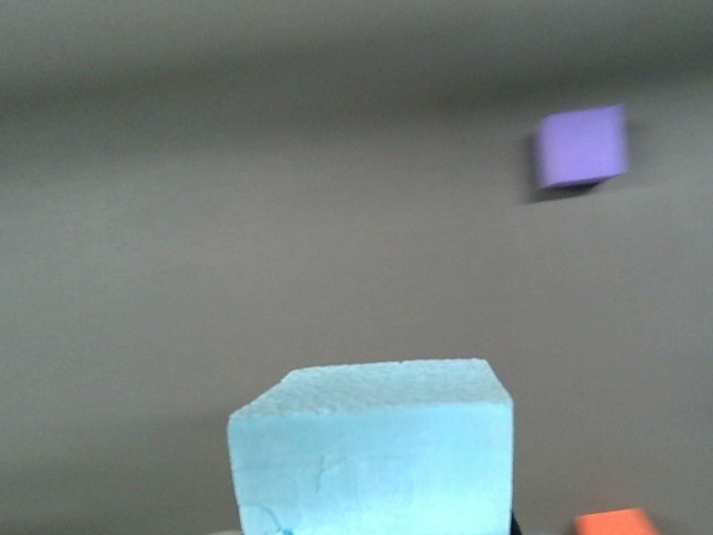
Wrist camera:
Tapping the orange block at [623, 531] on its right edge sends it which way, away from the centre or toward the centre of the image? toward the centre
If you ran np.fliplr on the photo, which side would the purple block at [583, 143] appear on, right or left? left
